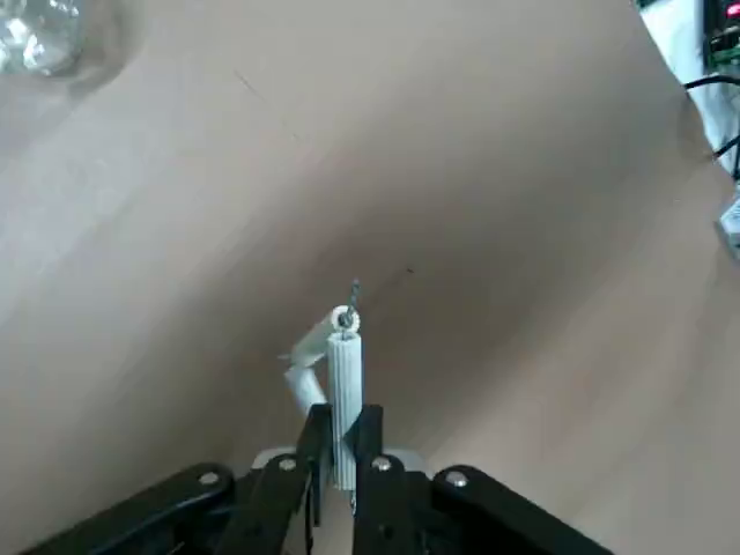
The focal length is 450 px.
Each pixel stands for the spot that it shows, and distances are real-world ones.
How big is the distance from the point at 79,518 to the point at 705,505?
2.126 ft

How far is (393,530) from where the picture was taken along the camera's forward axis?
0.258 ft

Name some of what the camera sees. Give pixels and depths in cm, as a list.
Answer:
- clay triangle [334,347]: 14.0 cm

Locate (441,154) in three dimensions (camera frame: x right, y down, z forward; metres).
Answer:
(0.055, -0.104, 0.360)

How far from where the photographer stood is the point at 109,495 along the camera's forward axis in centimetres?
34.1

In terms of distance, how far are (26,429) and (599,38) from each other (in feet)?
1.781

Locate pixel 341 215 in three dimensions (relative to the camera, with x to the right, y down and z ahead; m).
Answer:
(-0.024, -0.053, 0.348)

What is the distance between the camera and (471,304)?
0.392 meters

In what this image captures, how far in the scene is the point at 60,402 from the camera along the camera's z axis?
320mm

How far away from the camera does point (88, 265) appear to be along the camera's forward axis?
12.13 inches

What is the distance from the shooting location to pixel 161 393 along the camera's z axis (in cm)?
33.7

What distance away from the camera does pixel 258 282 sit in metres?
0.341

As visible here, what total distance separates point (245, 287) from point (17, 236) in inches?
5.90

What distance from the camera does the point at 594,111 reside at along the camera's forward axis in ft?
1.277

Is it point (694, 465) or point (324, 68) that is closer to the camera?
point (324, 68)

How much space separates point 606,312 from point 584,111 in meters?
0.189

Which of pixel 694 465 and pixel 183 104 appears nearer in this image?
pixel 183 104

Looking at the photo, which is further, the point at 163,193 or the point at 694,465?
the point at 694,465
